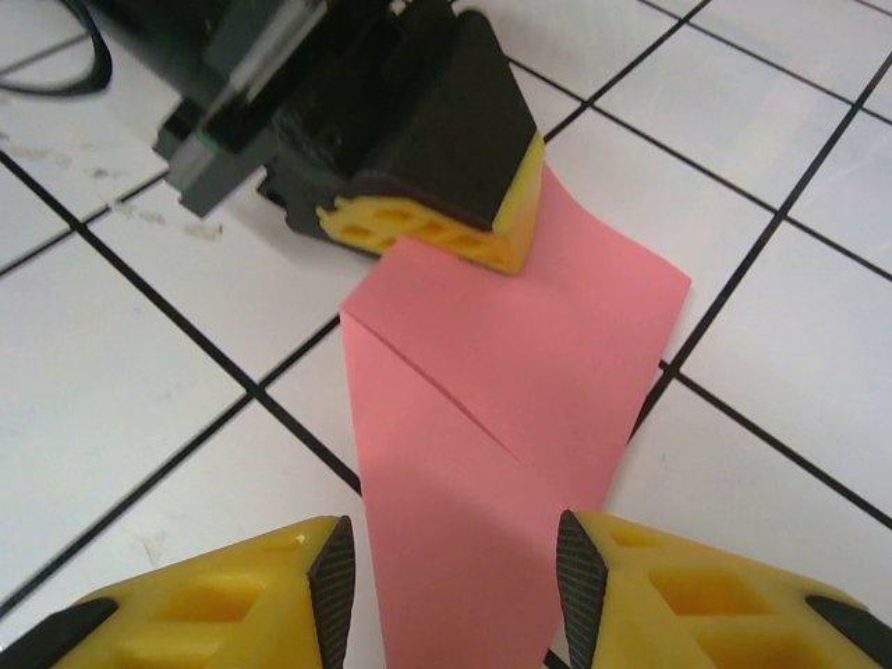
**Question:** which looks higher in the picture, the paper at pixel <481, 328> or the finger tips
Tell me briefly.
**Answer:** In the picture, the paper at pixel <481, 328> appears higher than the finger tips.

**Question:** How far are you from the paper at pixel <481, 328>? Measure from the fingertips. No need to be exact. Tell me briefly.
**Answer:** About 98mm from the paper at pixel <481, 328>.

